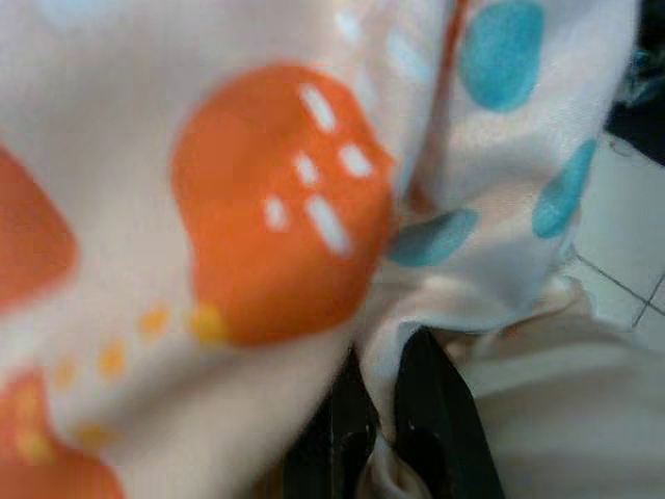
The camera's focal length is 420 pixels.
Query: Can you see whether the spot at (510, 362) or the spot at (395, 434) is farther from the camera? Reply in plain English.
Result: Probably the spot at (510, 362).
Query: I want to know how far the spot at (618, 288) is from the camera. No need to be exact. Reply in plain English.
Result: The depth is 69 cm.
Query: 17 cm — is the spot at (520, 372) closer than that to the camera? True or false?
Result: true
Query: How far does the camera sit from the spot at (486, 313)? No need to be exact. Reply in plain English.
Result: Roughly 9 cm from the viewpoint.
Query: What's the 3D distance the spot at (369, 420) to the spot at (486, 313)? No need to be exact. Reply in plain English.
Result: About 4 cm apart.
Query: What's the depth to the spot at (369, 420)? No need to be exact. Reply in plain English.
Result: The camera is 7 cm from the spot at (369, 420).
